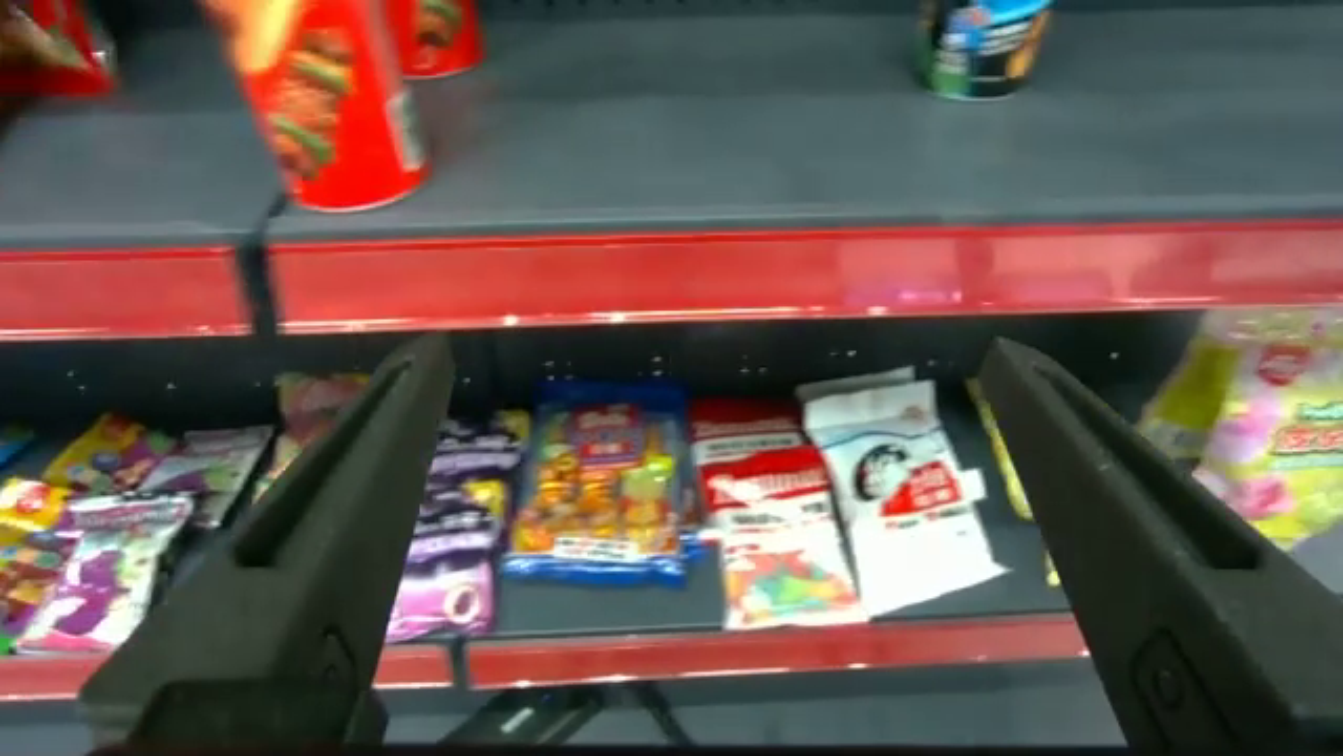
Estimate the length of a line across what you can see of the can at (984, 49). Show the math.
Physical span ≈ 6.4 cm
Endpoints: (920, 49), (1037, 49)
Span in pixels = 1037 - 920 = 117 px
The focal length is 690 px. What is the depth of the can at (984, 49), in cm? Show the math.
Distance = focal length * physical span / span in pixels = 690 * 6.4 / 117 = 37.7 cm
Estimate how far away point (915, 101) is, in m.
0.400
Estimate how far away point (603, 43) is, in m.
0.476
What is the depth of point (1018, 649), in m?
0.630
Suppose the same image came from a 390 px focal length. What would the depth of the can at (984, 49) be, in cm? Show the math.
Distance = focal length * physical span / span in pixels = 390 * 6.4 / 117 = 21.3 cm
